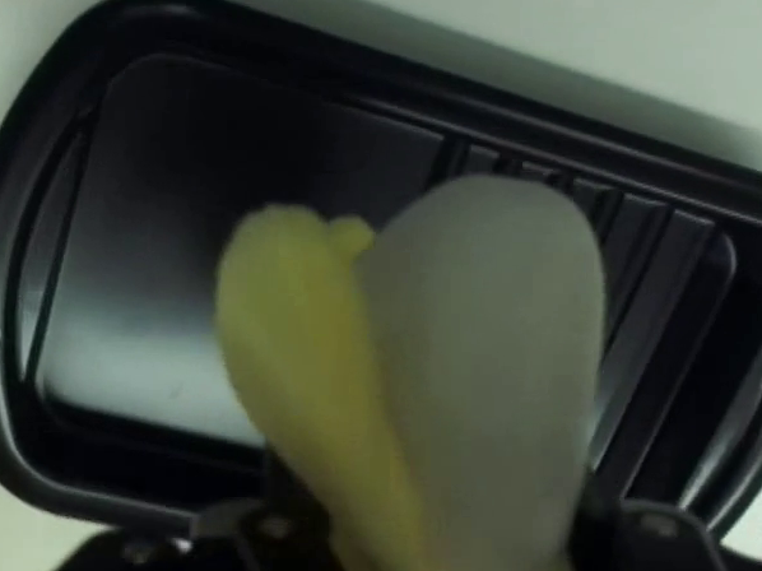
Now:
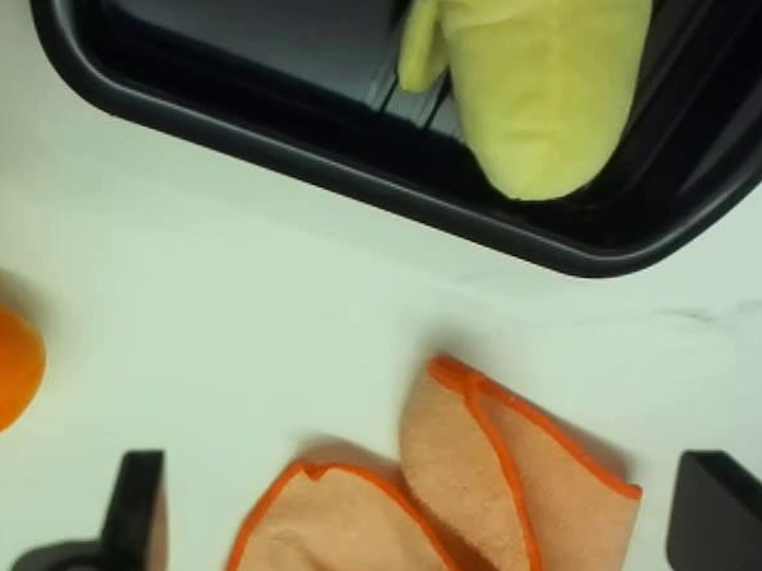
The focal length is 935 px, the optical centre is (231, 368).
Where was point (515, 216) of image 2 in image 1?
hidden
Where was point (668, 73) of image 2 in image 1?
[626, 410]
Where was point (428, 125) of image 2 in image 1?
hidden
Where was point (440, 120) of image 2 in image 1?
hidden
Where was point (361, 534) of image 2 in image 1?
out of view
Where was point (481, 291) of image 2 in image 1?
out of view
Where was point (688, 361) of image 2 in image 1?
out of view
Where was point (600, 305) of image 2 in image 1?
out of view
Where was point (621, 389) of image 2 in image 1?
out of view
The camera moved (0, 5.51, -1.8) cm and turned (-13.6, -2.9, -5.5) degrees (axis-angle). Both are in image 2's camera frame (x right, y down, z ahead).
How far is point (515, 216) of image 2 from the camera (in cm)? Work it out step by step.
In image 1: hidden, so can't triangulate
Depth by eye ≈ 33.0 cm
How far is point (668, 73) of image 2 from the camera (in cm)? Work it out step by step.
In image 1: (626, 410)
Lens distortion: small
With the camera's turn undone = (626, 410) rotated by (13.6, 2.9, 5.5) degrees = (694, 226)
Disparity in y = 226 − 73 = 153 px
Pixels from centre = 226 − 368 = -142 px
Depth = (focal length × move down − pixels from centre × move ahead) / disparity = (935 × 5.51 − (-142) × (-1.8)) / 153 = (5151.85 − 255.6) / 153 = 4896.25 / 153 = 32.0 cm
